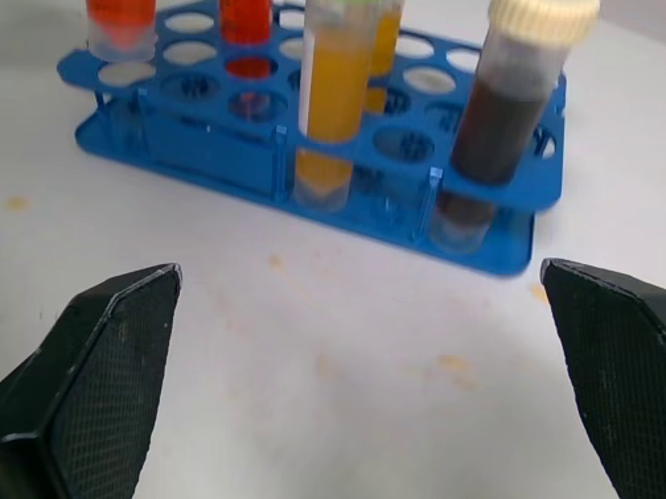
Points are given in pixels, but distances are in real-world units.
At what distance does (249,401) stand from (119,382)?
0.403ft

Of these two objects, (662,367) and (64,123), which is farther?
(64,123)

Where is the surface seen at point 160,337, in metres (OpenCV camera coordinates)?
(-0.029, 0.015, 0.088)

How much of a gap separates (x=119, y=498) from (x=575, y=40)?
7.41 inches

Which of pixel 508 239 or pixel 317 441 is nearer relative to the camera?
pixel 317 441

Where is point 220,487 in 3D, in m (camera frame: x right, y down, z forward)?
(-0.036, 0.076, 0.166)

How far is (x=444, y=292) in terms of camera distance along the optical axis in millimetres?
233

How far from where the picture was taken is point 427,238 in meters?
0.247

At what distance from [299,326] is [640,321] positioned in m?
0.152

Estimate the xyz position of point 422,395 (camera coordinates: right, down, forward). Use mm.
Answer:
(33, 54, 196)

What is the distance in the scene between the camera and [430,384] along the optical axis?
7.85 inches

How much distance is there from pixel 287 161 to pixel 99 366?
7.34 inches

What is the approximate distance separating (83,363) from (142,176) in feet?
0.726

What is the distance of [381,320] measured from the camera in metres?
0.219

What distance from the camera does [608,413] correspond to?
80 mm

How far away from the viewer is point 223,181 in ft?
0.843

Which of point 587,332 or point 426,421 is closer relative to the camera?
point 587,332

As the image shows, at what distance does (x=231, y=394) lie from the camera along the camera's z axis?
0.189 metres

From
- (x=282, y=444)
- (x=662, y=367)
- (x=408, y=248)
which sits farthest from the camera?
(x=408, y=248)

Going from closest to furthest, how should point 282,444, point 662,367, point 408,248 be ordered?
point 662,367 → point 282,444 → point 408,248

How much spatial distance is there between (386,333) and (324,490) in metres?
0.068

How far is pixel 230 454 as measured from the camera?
0.173 m

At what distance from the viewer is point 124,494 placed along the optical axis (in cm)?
7.2
